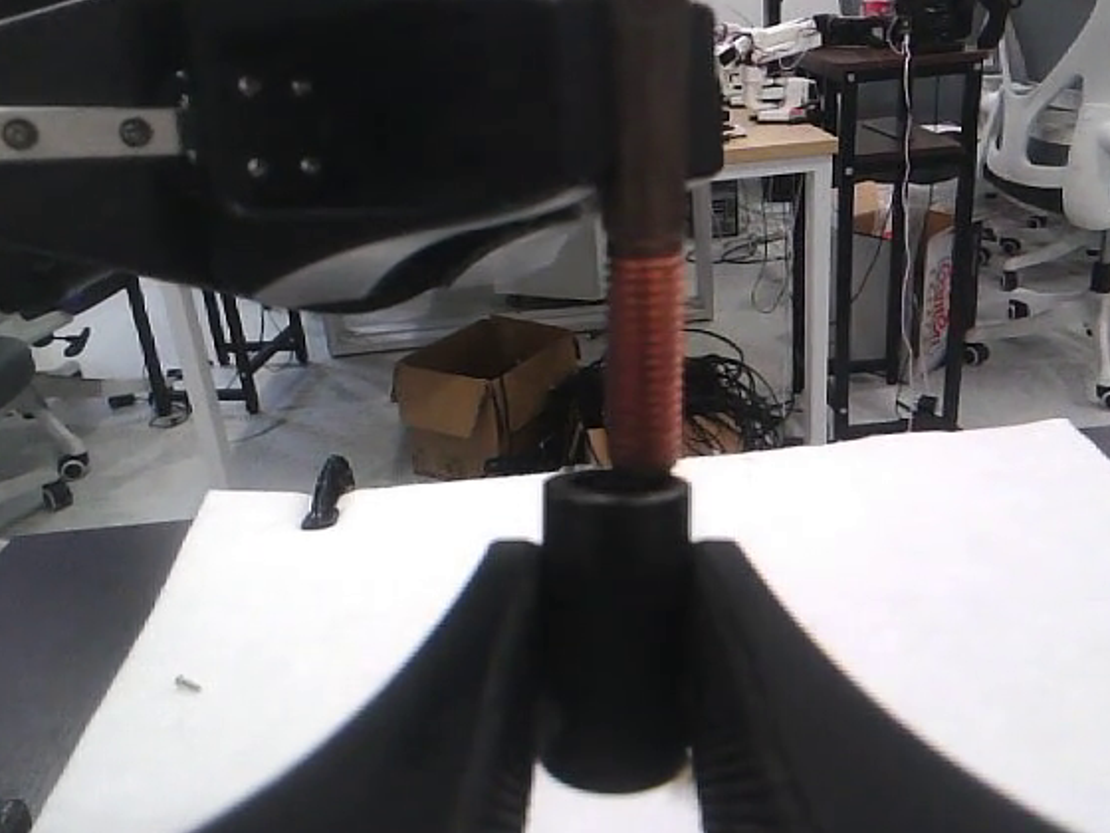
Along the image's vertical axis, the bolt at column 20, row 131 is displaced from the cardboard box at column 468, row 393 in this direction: up.
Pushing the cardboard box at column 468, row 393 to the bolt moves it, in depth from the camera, closer
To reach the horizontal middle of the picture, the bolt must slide right.
